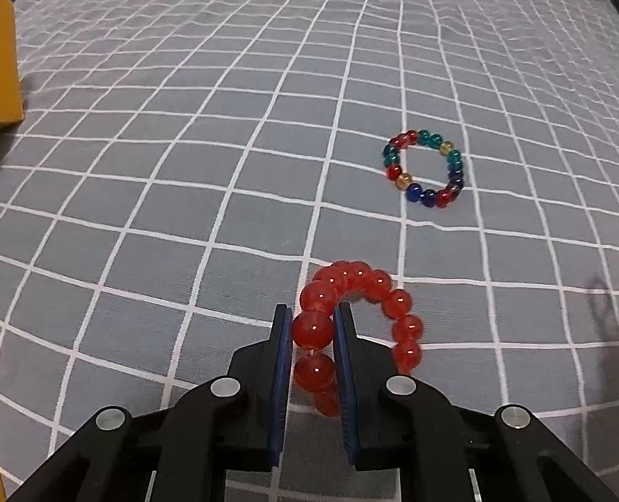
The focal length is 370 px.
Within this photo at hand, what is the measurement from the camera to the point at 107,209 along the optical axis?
193 millimetres

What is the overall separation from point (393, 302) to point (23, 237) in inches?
8.28

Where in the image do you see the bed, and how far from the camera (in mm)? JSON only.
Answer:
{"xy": [252, 74], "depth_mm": 288}

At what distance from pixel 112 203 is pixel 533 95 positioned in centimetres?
40.3

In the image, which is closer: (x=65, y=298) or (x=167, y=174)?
(x=65, y=298)

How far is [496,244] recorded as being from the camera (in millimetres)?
201

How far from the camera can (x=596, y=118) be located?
322 mm

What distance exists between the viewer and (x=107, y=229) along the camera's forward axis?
7.30 inches

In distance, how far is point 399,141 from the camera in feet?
0.80

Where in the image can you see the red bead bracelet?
(362, 284)

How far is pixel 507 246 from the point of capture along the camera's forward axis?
20.1cm

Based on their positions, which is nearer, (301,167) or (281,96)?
(301,167)

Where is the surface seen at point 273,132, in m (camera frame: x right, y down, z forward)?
(-0.024, -0.080, 0.242)

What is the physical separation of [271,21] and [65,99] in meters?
0.24

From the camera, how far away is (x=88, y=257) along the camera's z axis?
0.572 feet

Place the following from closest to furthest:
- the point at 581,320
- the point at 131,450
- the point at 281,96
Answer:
the point at 131,450 < the point at 581,320 < the point at 281,96

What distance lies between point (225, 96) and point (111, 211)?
130mm

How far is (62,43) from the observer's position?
1.108ft

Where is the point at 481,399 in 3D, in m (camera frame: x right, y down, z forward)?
(0.078, 0.069, 0.148)
